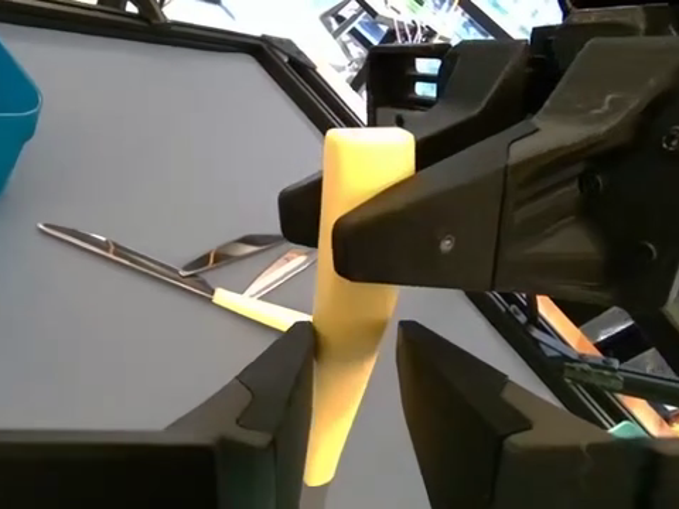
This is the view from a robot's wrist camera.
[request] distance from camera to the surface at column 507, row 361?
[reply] The z-distance from the camera to the surface at column 507, row 361 is 45.4 centimeters.
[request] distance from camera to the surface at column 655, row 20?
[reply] The z-distance from the camera to the surface at column 655, row 20 is 12.5 centimeters.
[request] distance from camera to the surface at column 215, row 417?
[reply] The z-distance from the camera to the surface at column 215, row 417 is 6.0 centimeters.
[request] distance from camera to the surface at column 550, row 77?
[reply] The z-distance from the camera to the surface at column 550, row 77 is 13.7 centimeters.
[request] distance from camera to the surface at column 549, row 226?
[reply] The z-distance from the camera to the surface at column 549, row 226 is 9.8 centimeters.
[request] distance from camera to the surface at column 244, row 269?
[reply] The z-distance from the camera to the surface at column 244, row 269 is 32.7 centimeters.
